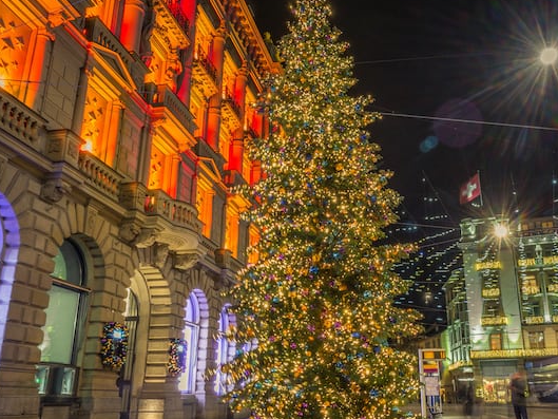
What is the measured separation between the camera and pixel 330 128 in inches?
493

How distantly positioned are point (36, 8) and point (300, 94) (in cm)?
735

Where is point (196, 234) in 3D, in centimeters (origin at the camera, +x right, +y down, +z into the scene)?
(-304, 95, 1960)

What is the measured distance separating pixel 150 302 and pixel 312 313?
10.5 metres

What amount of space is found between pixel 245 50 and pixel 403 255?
23.1 m

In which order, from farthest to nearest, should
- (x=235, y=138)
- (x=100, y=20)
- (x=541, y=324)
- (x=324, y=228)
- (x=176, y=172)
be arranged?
1. (x=541, y=324)
2. (x=235, y=138)
3. (x=176, y=172)
4. (x=100, y=20)
5. (x=324, y=228)

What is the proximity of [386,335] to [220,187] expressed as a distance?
53.5 feet

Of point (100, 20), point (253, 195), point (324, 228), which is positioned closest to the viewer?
point (324, 228)

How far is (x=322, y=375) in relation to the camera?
10.4 m

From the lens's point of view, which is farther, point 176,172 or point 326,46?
point 176,172

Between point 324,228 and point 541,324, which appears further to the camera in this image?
point 541,324

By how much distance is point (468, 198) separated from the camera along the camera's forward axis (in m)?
27.8

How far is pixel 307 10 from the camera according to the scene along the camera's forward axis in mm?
14855

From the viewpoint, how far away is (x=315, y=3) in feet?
49.3

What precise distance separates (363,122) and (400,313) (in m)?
5.00

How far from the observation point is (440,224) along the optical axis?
6489cm

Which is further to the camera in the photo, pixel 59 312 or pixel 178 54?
pixel 178 54

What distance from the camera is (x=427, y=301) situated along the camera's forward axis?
254ft

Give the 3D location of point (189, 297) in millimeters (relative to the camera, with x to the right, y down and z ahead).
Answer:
(-3790, 3735, 22384)

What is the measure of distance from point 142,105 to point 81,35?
11.8 feet

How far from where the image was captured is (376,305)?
36.4ft

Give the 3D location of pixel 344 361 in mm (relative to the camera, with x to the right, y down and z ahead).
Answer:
(1327, 3075, 10347)

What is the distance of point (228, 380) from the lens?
1176 cm
